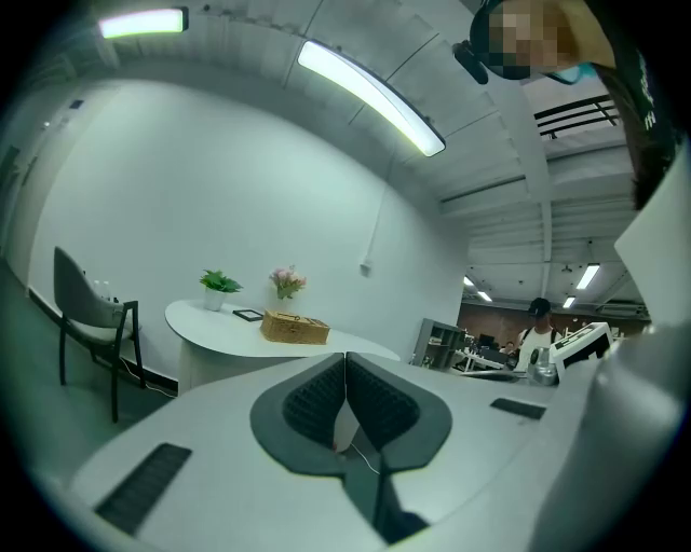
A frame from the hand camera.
Input: Which is the more faraway one, the point at 473,160 or the point at 433,243?
Output: point at 433,243
Input: Guess how far the point at 238,183 is from the lens. In feet, please. No need to be exact. Leave out the unit.
Output: 3
Input: Determine the distance from the point at 473,160 to the point at 335,317. In feet, please. No need to be exact. Leave out the unit.
Output: 7
Input: camera to the point at 419,233 longer than camera to the point at 335,317?
Output: Yes.
